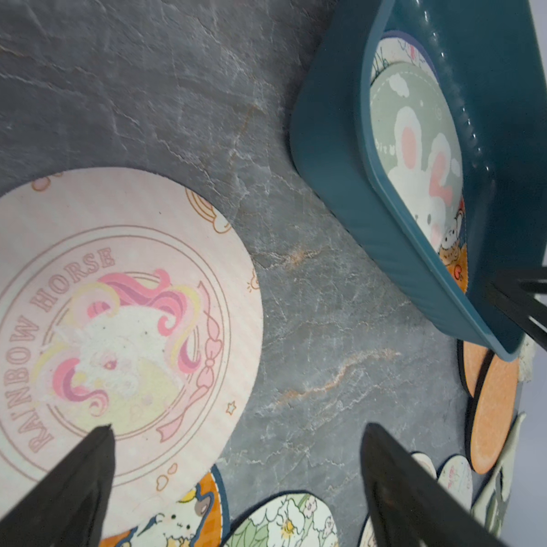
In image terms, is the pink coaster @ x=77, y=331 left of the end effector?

yes

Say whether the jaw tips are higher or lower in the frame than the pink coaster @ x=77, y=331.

Lower.

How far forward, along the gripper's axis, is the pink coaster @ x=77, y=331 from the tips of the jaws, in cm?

5.9 cm.

